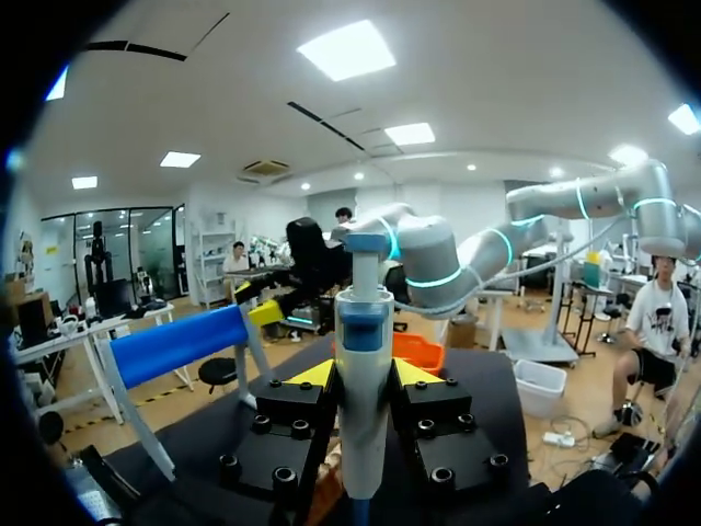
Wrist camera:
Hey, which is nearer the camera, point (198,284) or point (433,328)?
Point (433,328).
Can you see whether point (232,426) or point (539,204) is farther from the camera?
Point (539,204).
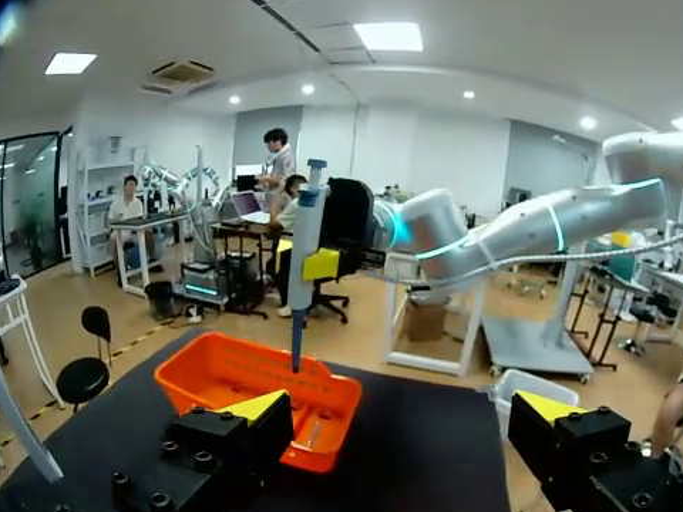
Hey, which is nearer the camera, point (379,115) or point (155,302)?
Point (155,302).
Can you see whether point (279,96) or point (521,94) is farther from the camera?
Point (279,96).
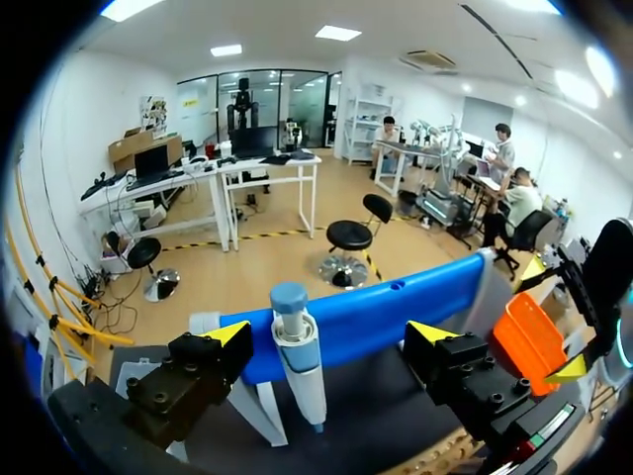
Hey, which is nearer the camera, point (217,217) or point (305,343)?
Point (305,343).
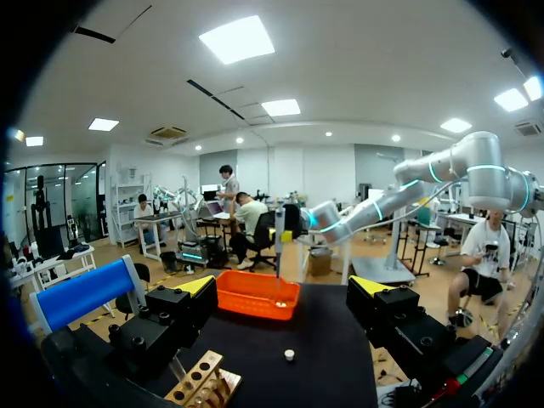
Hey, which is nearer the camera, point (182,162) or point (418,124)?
Point (418,124).
